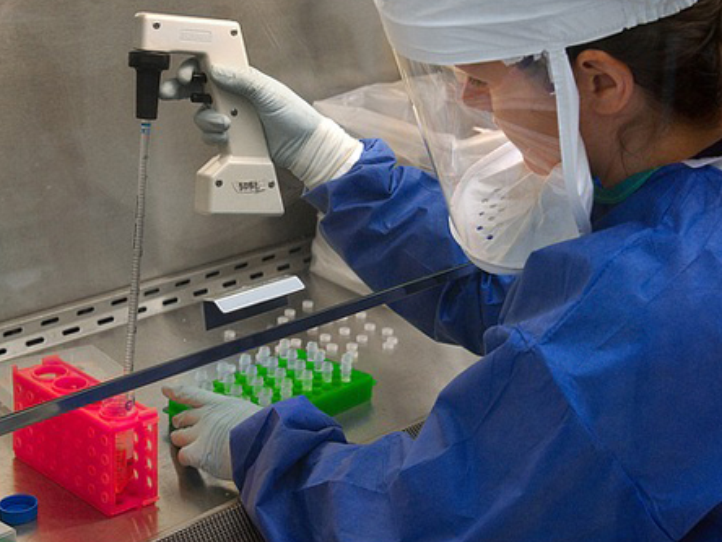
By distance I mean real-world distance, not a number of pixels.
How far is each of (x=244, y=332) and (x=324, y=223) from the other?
0.99 ft

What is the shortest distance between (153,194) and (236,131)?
0.48 ft

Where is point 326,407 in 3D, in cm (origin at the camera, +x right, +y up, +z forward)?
(-5, -21, 168)

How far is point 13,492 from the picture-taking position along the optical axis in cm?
141

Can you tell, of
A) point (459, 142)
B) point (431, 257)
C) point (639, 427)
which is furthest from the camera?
point (431, 257)

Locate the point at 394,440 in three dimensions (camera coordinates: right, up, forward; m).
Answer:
(0.04, -0.21, 1.31)

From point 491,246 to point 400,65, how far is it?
0.86 feet

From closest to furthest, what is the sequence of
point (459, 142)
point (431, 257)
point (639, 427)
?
point (639, 427) < point (459, 142) < point (431, 257)

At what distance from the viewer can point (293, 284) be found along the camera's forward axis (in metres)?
1.43

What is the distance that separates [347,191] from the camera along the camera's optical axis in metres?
1.57

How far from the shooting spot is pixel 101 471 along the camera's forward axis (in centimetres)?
141

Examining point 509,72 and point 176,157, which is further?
point 176,157

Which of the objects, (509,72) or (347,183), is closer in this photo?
(509,72)

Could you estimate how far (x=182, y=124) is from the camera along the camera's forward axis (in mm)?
1371

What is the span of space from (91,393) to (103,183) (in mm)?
416

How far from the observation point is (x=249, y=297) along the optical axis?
138 cm

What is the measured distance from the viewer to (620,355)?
1.11m

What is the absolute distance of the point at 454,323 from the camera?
5.39ft

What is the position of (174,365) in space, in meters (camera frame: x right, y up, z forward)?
(-0.21, -0.11, 1.24)

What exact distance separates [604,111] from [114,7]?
2.32 ft

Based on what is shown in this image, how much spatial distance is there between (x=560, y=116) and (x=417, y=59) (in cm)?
17

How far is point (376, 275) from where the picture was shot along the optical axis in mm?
1526

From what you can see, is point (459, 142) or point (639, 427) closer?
point (639, 427)
